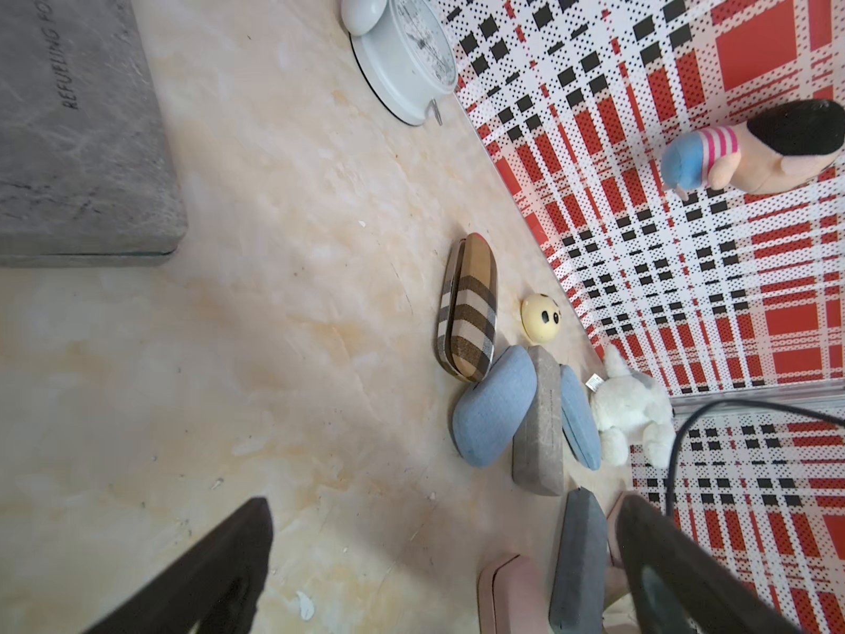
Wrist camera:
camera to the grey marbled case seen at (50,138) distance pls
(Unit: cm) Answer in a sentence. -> The depth of the grey marbled case seen at (50,138) is 13.3 centimeters.
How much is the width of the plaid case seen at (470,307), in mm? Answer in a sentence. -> The real width of the plaid case seen at (470,307) is roughly 56 millimeters.
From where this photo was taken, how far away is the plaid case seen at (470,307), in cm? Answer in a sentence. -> Looking through the camera, the plaid case seen at (470,307) is about 33.5 centimeters away.
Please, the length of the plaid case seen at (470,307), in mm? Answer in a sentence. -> A ruler laid along the plaid case seen at (470,307) would read about 150 millimeters.
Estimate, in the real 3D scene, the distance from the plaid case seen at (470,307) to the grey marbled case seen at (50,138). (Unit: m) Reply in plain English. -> Straight-line distance, the plaid case seen at (470,307) to the grey marbled case seen at (50,138): 0.272 meters.
